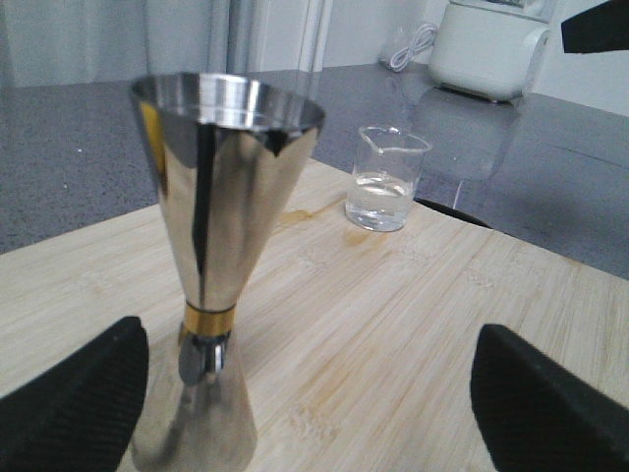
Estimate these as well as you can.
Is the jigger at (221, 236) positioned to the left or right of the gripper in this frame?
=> left
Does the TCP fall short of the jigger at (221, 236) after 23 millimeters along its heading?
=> No.
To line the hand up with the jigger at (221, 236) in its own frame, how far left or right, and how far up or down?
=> Left 22 millimeters and up 26 millimeters.
